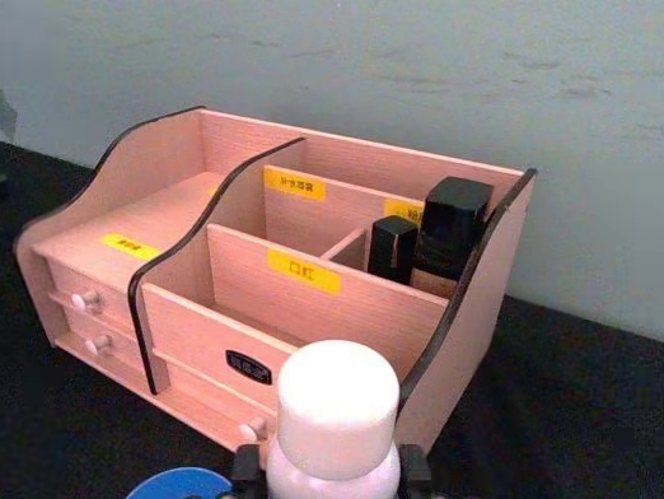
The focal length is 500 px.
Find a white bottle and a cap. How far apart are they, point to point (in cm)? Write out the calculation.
White bottle: at (332, 463), depth ~ 13.2 cm
Cap: at (338, 387), depth ~ 13.2 cm
Gap across the image ~ 2.0 cm
Depth gap = 13.2 - 13.2 = 0.0 cm
Distance = sqrt(gap across the image**2 + depth gap**2) = sqrt(2.0**2 + 0.0**2) = 2.0 cm
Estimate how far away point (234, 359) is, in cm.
26.4
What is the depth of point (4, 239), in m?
0.521
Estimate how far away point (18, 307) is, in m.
0.419
